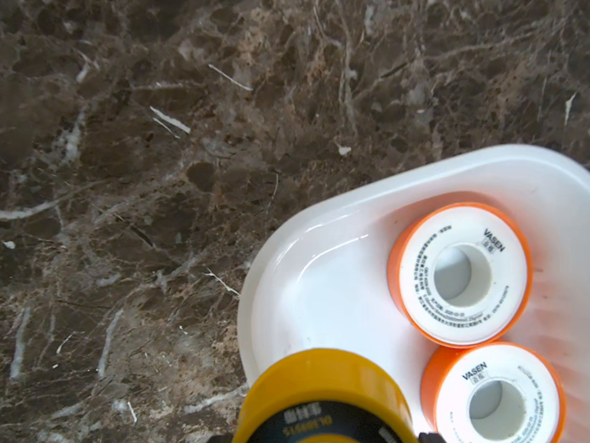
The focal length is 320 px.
How wide is the white-and-orange spool seen at (458, 262) from the gripper's point of view, in cm? Answer: Approx. 7.2 cm.
Length of the straight line joining the white-and-orange spool seen at (458, 262) and the yellow dark-centred spool seen at (325, 397), in cm? Answer: Approx. 12.6 cm.
